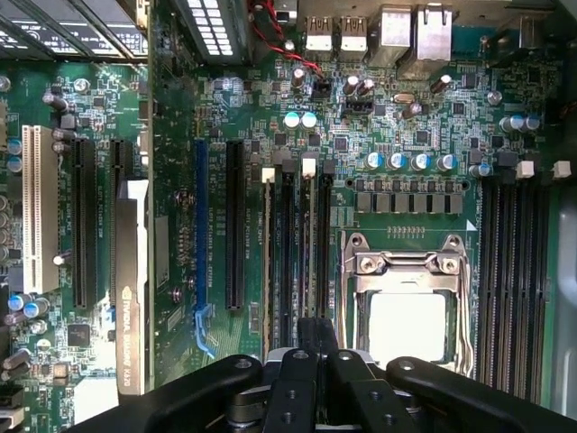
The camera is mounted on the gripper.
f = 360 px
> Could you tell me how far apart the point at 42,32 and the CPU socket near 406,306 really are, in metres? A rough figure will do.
roughly 0.25 metres
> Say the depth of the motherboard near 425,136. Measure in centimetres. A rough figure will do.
20 centimetres or so.
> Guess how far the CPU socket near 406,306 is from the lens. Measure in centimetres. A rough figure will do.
19 centimetres, roughly.
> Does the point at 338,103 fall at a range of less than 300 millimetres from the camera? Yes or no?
Yes.
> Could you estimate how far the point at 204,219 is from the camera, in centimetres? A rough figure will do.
19 centimetres, roughly.
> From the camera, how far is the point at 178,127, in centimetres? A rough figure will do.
That's 15 centimetres.
